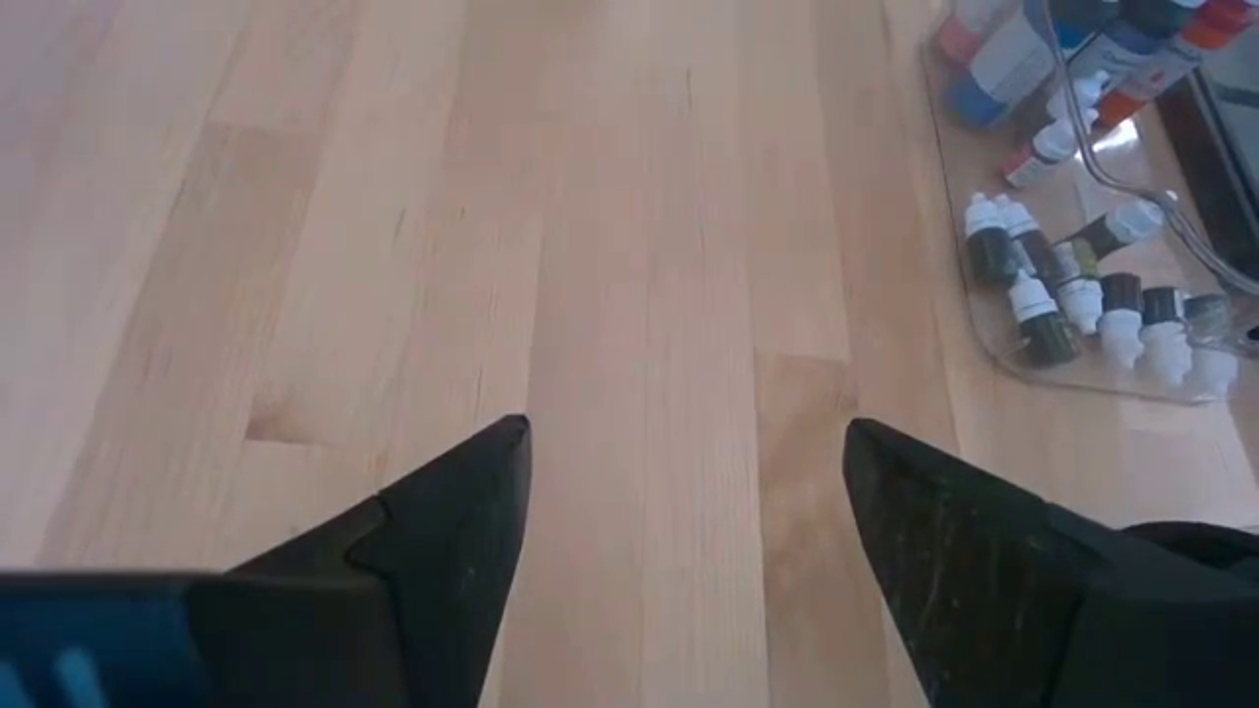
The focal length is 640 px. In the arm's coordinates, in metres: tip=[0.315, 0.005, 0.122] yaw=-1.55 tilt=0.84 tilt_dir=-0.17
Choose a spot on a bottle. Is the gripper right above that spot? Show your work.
Bottle: pixel (1183, 56)
Spot straight below the gripper: (581, 566)
Offset right in the image ≈ 0.293 m
Offset up in the image ≈ 0.252 m
Image right, in the arm's axes = (cos(yaw), sin(yaw)) = (cos(-1.55), sin(-1.55)) = (0.021, -1.000)
Image up, in the arm's axes = (-sin(yaw), cos(yaw)) = (1.000, 0.021)
Move = offset right · image right + offset up · image up = 0.293 · (0.021, -1.000) + 0.252 · (1.000, 0.021) = (0.258, -0.288) m
Goal = tip + move = (0.315, 0.005) + (0.258, -0.288) = (0.573, -0.283) m
Length of the move = √(0.258² + (-0.288)²) = 0.387 m
Lined up (within 0.02 m)? 0.387 ≥ 0.02, so no
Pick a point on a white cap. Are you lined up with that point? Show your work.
White cap: pixel (1122, 321)
Spot straight below the gripper: (581, 566)
Offset right in the image ≈ 0.250 m
Offset up in the image ≈ 0.116 m
Image right, in the arm's axes = (cos(yaw), sin(yaw)) = (cos(-1.55), sin(-1.55)) = (0.021, -1.000)
Image up, in the arm's axes = (-sin(yaw), cos(yaw)) = (1.000, 0.021)
Move = offset right · image right + offset up · image up = 0.250 · (0.021, -1.000) + 0.116 · (1.000, 0.021) = (0.121, -0.248) m
Goal = tip + move = (0.315, 0.005) + (0.121, -0.248) = (0.436, -0.243) m
Length of the move = √(0.121² + (-0.248)²) = 0.276 m
Lined up (within 0.02 m)? 0.276 ≥ 0.02, so no
